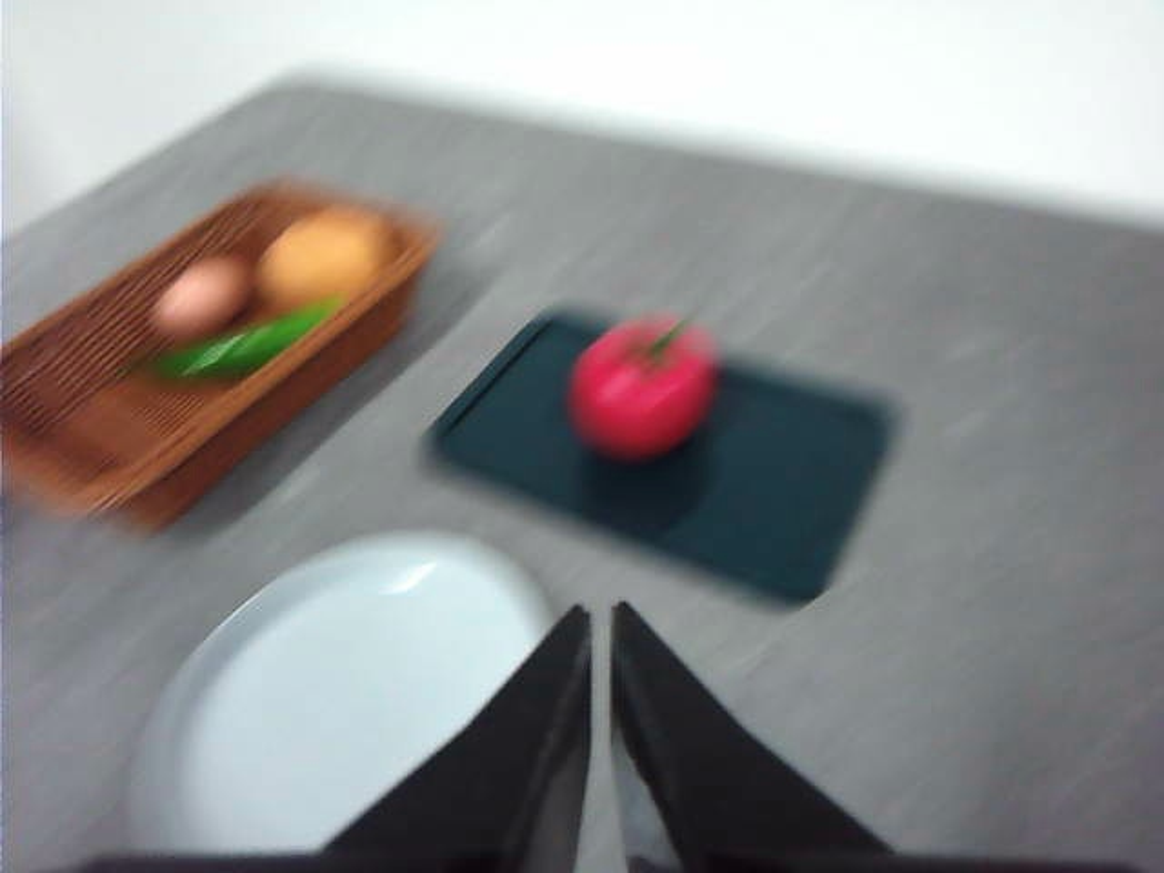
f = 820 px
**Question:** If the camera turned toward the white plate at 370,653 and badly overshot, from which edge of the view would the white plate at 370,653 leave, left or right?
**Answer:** Right

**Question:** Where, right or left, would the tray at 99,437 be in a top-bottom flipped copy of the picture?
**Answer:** Left

